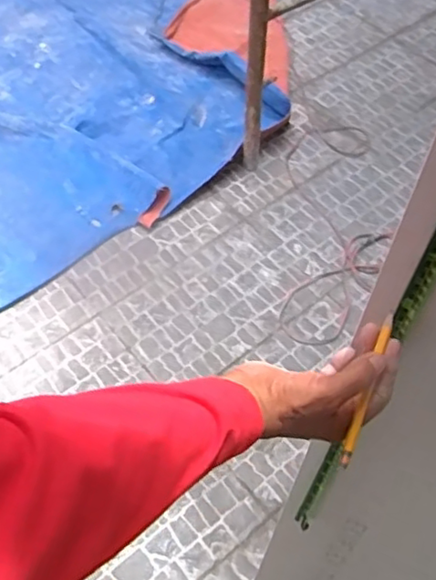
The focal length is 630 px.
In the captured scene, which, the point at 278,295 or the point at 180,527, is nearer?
the point at 180,527

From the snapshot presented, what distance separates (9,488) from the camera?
0.33 metres

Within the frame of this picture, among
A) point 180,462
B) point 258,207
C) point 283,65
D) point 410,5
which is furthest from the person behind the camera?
point 410,5

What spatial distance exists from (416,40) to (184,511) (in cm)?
186.0

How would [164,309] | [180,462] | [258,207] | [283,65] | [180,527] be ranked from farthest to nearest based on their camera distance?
[283,65]
[258,207]
[164,309]
[180,527]
[180,462]

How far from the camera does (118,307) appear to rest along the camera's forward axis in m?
1.51

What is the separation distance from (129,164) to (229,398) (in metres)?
1.37

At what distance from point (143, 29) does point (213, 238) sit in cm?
104.2

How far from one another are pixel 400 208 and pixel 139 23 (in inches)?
49.18

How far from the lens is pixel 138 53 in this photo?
2.19 meters

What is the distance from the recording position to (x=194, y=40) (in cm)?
224.8

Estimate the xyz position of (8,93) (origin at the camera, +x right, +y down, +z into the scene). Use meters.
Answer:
(-0.683, -0.642, 2.049)

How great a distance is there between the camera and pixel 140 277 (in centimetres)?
156.1

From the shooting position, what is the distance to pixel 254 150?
1739mm

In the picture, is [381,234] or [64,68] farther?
[64,68]

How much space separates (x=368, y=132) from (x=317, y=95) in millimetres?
225

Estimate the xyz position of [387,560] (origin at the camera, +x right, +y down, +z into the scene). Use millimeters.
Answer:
(211, 338, 779)

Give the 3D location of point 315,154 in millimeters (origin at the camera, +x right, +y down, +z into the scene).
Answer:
(290, -404, 1858)

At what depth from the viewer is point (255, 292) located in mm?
1557

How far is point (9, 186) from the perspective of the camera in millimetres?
1765

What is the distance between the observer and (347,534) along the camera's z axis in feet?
2.60

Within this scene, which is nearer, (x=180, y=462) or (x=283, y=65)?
(x=180, y=462)

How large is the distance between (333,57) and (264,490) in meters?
1.55
